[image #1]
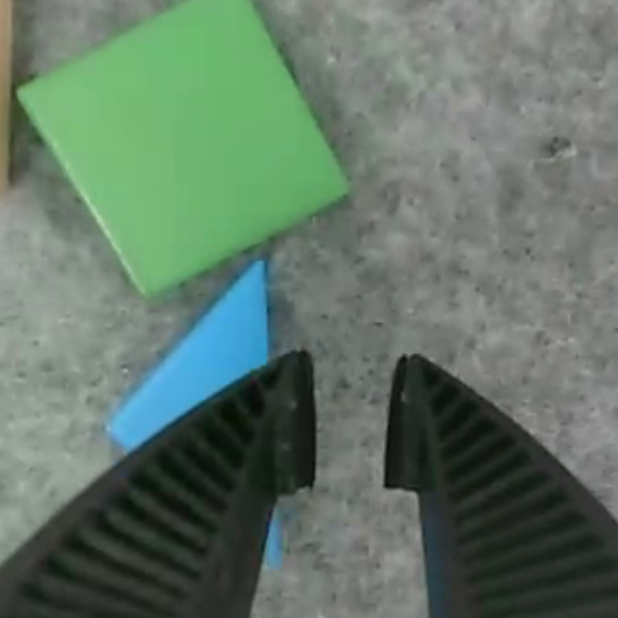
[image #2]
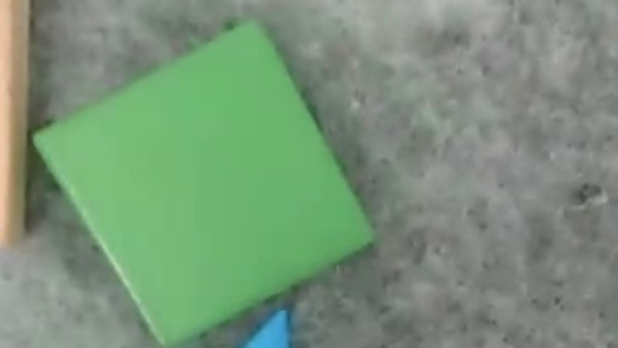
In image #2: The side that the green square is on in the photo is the left.
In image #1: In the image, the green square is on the left.
